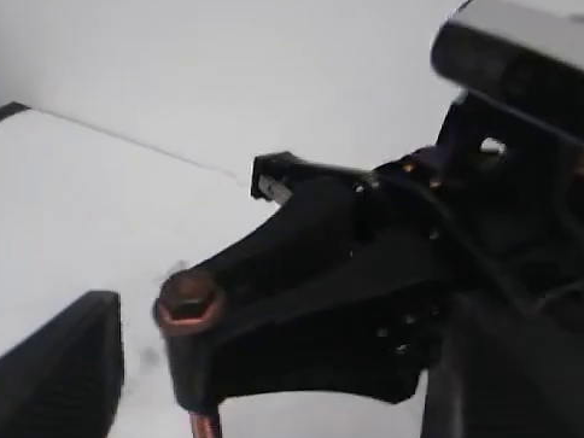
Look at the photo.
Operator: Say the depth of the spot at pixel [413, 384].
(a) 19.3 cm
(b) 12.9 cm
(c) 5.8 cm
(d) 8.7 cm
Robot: a
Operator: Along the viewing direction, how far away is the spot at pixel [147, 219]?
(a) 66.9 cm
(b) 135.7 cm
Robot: a
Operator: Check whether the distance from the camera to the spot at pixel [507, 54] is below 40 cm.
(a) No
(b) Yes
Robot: b
